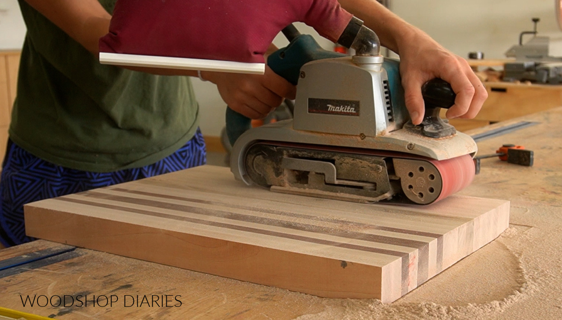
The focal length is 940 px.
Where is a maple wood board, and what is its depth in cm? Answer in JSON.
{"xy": [270, 233], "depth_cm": 116.1}
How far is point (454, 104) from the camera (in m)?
1.284
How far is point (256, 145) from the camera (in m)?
1.419
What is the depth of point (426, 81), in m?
1.307
